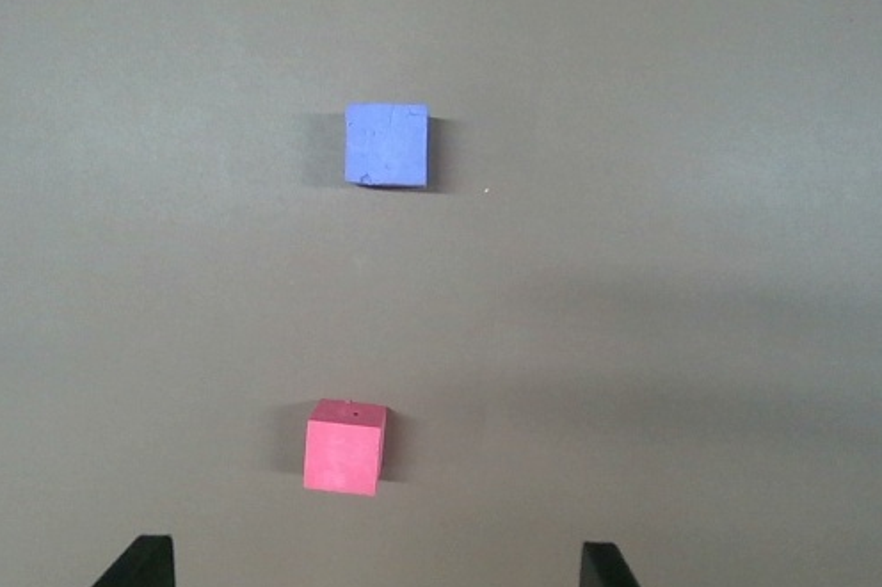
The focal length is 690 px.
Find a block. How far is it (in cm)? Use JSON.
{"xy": [342, 429], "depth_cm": 55.6}
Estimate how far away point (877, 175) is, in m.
0.567
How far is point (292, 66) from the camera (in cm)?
56.2
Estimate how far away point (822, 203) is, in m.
0.572
